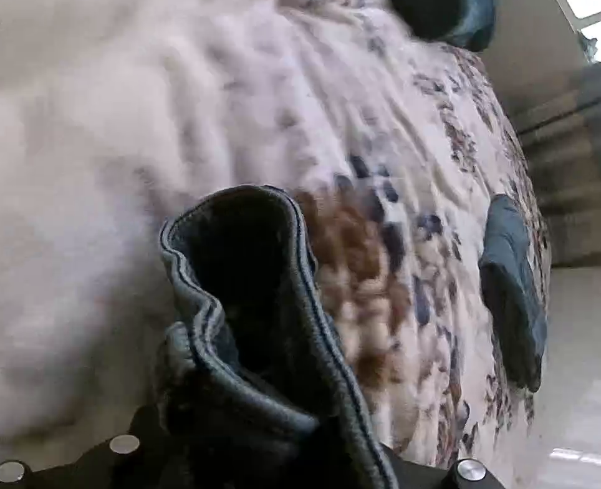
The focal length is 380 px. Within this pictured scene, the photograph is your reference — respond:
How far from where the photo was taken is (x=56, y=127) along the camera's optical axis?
0.397 feet

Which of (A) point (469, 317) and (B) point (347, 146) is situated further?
(A) point (469, 317)

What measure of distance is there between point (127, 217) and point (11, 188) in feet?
0.16

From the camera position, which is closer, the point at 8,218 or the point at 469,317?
the point at 8,218

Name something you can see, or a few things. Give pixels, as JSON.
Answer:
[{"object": "bunched denim hem", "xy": [265, 346]}]

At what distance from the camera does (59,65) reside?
0.12m

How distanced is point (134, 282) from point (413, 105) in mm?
426

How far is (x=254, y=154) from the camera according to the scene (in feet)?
0.68

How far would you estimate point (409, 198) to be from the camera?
0.36 metres

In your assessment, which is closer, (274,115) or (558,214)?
(274,115)

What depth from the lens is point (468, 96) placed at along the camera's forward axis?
0.79 metres

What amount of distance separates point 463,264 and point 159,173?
40.2 centimetres

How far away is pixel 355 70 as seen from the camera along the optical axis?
0.34 meters

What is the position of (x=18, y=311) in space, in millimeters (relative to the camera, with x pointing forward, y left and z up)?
(95, 88, -20)

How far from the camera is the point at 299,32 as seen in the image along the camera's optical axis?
0.28 m

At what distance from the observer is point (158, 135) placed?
16.0 cm

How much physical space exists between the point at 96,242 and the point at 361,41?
0.37 meters

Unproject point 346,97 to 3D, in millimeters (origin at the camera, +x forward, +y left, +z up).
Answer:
(311, -42, 126)
